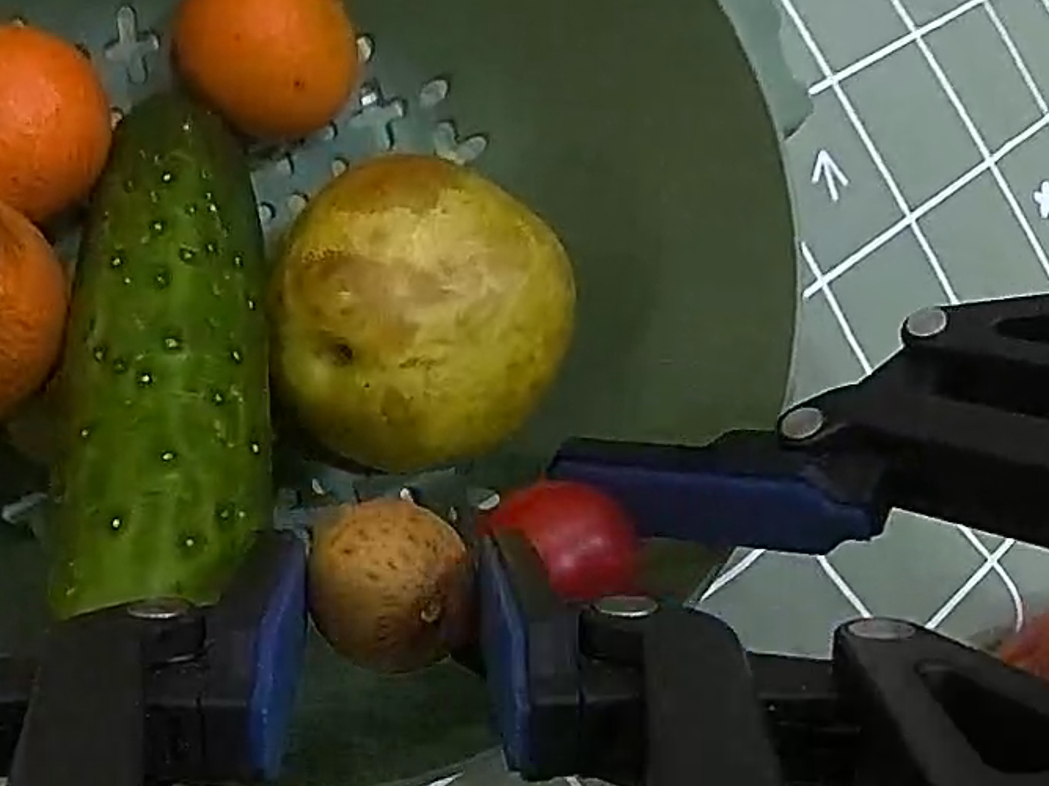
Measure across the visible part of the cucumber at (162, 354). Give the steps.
Actual size ≈ 3.5 cm
Edge pixels: (62, 357), (266, 352)
Size in the image = sqrt((266 - 62)^2 + (357 - 352)^2) = 204 px
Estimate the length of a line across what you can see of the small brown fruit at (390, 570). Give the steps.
Actual size ≈ 2.2 cm
Edge pixels: (390, 499), (390, 673)
Size in the image = 673 - 499 = 174 px
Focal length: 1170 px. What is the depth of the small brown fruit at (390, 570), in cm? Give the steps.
Depth = focal length * actual size / size in the image = 1170 * 2.2 / 174 = 14.8 cm
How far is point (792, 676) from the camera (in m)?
0.093
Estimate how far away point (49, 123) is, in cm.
21.3
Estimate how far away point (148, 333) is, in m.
0.190
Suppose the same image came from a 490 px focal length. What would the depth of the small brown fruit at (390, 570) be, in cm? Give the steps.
Depth = focal length * actual size / size in the image = 490 * 2.2 / 174 = 6.2 cm
